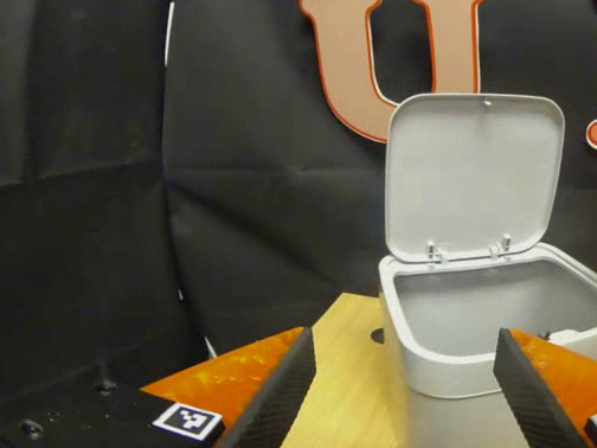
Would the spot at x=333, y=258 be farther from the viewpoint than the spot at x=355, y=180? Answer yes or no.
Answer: yes
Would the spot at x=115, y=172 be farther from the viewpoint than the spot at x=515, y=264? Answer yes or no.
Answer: yes
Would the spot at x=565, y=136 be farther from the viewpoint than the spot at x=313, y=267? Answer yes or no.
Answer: no
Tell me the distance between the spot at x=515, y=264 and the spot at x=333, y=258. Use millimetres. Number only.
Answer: 436
